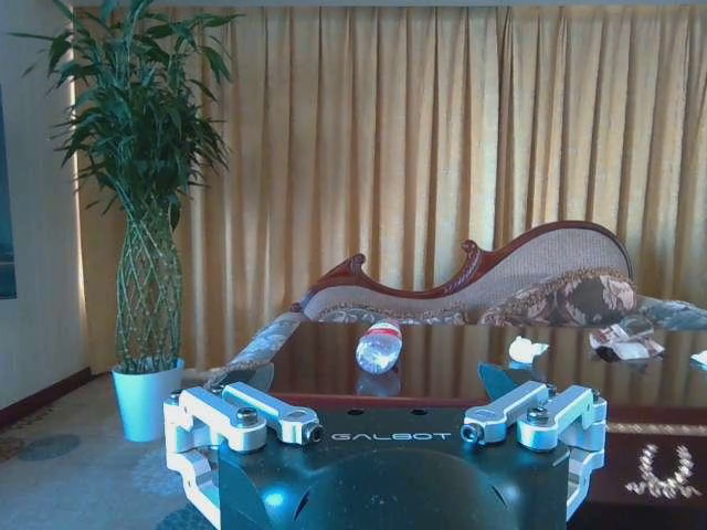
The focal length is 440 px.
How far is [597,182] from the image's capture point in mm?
2695

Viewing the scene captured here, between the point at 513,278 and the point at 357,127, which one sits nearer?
the point at 513,278

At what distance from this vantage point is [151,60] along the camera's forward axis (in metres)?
2.10

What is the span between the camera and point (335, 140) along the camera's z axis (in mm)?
2708

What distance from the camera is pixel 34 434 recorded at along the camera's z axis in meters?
2.15

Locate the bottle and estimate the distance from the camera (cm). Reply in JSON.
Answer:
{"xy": [378, 346], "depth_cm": 69.9}

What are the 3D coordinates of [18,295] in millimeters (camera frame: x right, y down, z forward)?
(-1804, 132, 2310)

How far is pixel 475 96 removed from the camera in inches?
103.96

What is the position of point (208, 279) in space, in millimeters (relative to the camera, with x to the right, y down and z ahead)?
(-952, 60, 2813)

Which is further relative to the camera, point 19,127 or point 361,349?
point 19,127

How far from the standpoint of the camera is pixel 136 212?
2031mm

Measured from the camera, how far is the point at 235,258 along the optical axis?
279.9 cm

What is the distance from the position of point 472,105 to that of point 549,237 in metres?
1.01

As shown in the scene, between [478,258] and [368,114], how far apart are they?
1153 mm

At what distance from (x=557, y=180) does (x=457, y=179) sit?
0.63m

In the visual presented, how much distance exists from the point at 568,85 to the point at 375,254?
1575mm

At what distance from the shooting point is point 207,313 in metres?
2.83

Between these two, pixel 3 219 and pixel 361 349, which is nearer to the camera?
pixel 361 349
